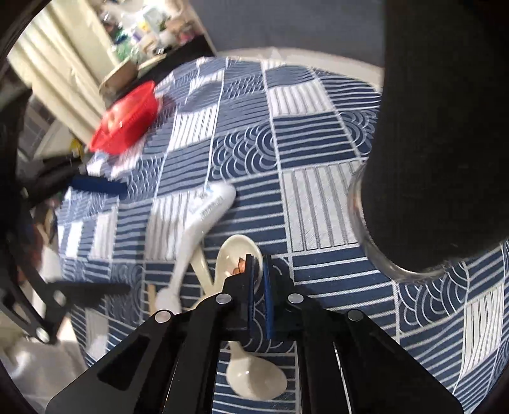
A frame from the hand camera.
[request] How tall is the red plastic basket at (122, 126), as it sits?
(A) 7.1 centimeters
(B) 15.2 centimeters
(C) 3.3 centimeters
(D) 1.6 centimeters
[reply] (A)
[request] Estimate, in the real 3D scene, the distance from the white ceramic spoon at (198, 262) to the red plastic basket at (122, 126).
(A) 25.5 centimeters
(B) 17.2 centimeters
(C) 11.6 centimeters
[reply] (A)
